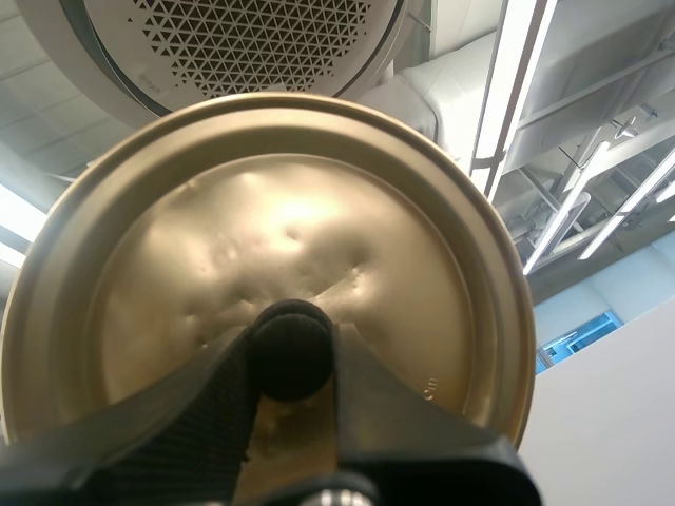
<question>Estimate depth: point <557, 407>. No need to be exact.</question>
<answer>0.4 metres</answer>
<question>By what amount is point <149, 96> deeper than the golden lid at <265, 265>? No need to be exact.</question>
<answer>0.7 metres</answer>
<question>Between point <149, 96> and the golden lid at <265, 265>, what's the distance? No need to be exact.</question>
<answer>0.9 metres</answer>
